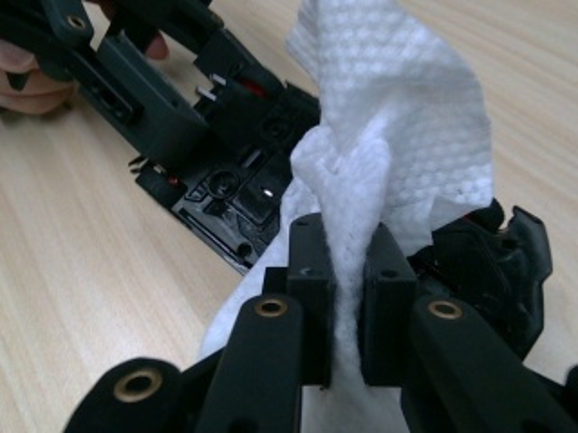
### Distance from pixel (311, 368) to the white wipe near (392, 136)? (in centimeters)
5.4

### For this image, is pixel (316, 289) less than 18cm away from the camera? Return a boolean.
true

### Straight-line distance, pixel (318, 170) to pixel (376, 405)? (in centimeters)
5.3

### More than 20cm between the camera and the white wipe near (392, 136)? Return a boolean.
false

### Calculate the distance from pixel (374, 112) to pixel (539, 60). (in centimeters)
16.9

### Can you measure pixel (241, 181) to pixel (316, 289)? (in centimeters)
7.9

### Please report the distance between the lens and pixel (318, 170). (in centimeters)
9.4

